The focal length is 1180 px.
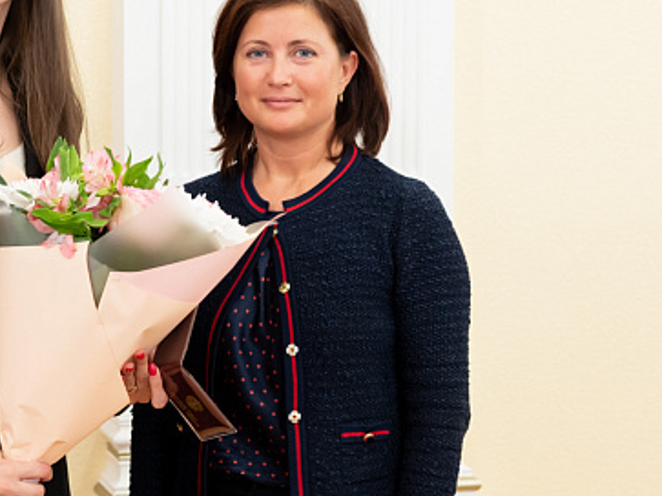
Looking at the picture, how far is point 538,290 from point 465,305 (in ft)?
3.37

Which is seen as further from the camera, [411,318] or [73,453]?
[73,453]

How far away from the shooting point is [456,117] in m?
2.56

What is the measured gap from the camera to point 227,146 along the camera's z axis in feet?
5.93

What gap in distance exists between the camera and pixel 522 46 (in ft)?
8.53

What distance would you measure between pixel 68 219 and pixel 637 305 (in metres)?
1.73

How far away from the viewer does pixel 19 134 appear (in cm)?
160

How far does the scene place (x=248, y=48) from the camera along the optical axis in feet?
5.42

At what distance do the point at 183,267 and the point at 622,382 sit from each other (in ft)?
5.45

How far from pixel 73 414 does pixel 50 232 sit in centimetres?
23

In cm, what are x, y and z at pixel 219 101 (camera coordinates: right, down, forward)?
(-17, -22, 178)

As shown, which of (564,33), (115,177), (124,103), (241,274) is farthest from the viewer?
(564,33)

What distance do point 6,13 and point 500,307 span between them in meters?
1.38

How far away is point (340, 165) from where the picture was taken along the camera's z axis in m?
1.70

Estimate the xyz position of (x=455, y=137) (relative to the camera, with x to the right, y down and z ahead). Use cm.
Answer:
(26, -24, 256)

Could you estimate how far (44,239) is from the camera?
4.48 feet

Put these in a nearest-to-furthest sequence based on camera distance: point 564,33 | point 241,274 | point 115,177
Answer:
point 115,177
point 241,274
point 564,33

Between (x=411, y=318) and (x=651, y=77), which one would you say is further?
(x=651, y=77)

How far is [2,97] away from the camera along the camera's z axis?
63.4 inches

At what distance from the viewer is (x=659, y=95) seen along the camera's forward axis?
2.72 m

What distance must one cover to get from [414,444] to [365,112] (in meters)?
0.48

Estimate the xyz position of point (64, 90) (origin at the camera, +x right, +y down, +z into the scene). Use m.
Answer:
(-0.38, -0.22, 1.64)

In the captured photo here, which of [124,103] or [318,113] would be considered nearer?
[318,113]
